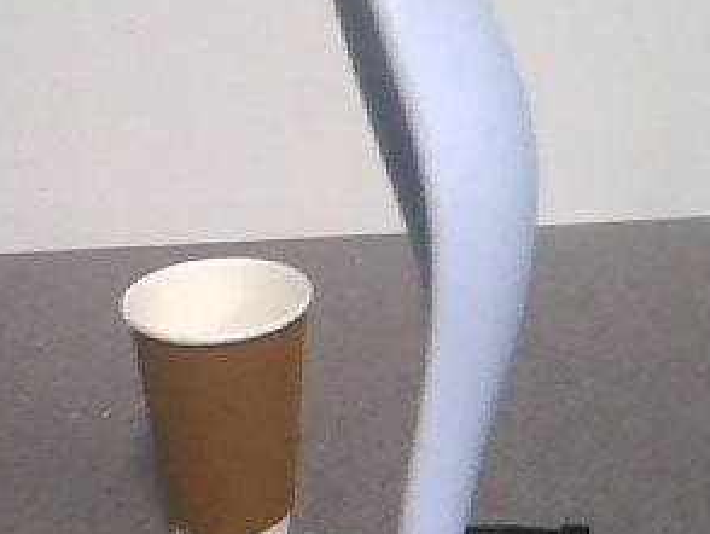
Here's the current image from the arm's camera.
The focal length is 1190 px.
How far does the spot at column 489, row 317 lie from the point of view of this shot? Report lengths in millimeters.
107 mm.
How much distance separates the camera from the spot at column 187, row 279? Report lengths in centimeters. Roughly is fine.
Estimated at 60 cm.
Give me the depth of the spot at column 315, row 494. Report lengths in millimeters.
Approximately 636 mm.
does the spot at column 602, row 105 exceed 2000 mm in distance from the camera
No.
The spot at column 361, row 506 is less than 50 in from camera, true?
Yes.
